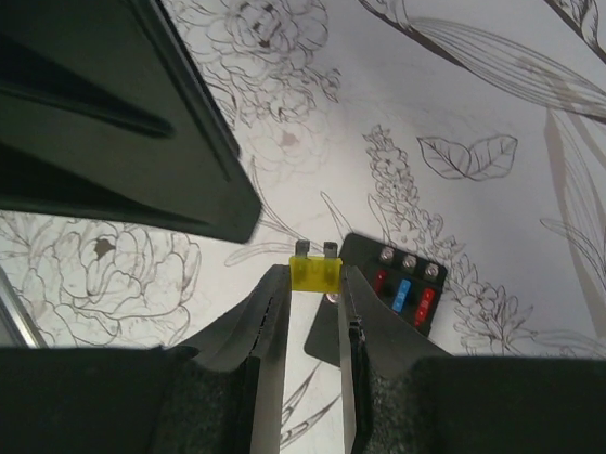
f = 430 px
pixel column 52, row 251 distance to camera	32 cm
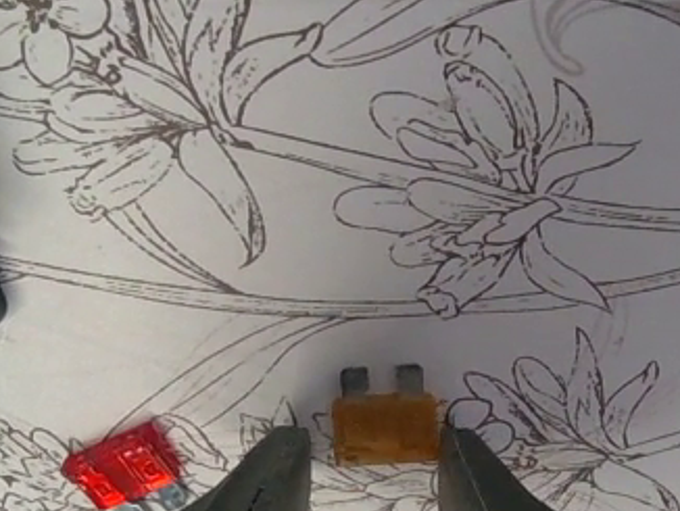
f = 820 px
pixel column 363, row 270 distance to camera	14 cm
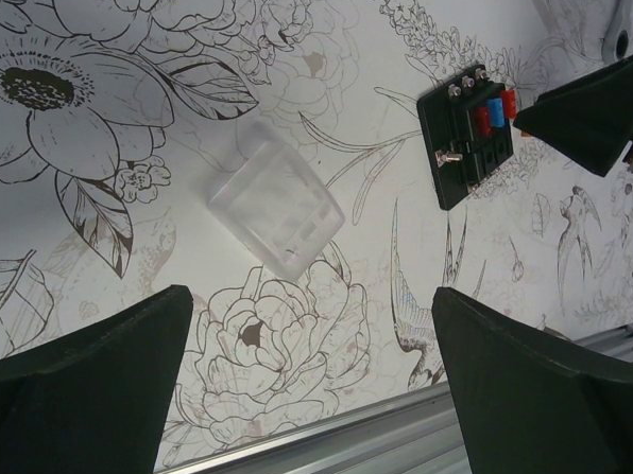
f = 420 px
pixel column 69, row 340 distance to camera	9 cm
